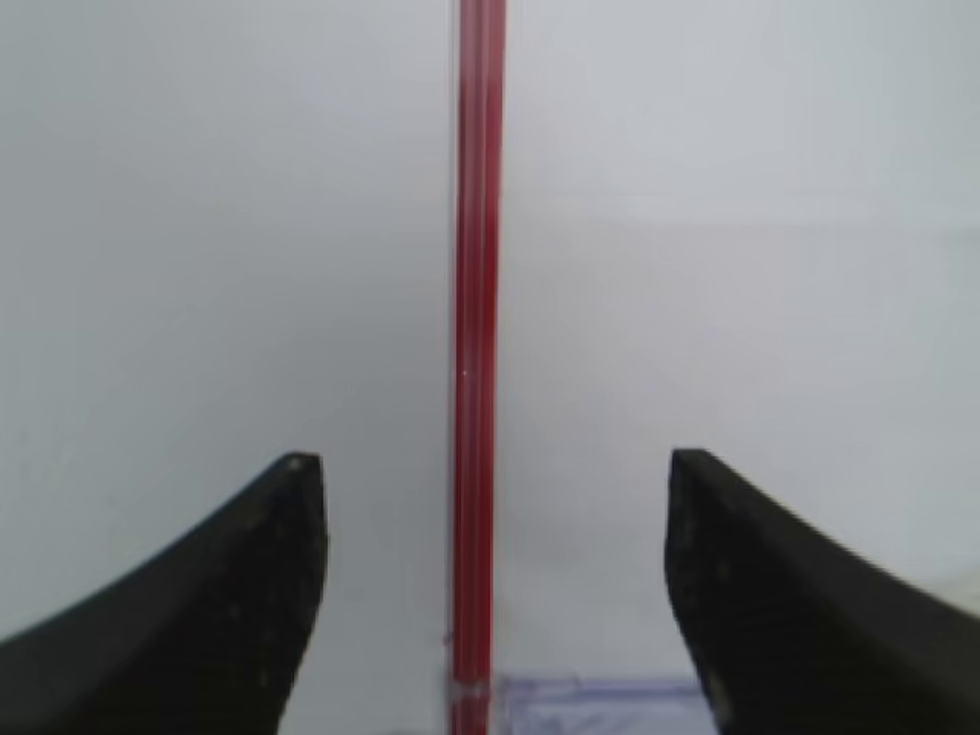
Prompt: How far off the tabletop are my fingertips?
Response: 7.6 cm.

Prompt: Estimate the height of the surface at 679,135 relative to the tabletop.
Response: 0.0 cm.

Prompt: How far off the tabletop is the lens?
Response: 18.6 cm.

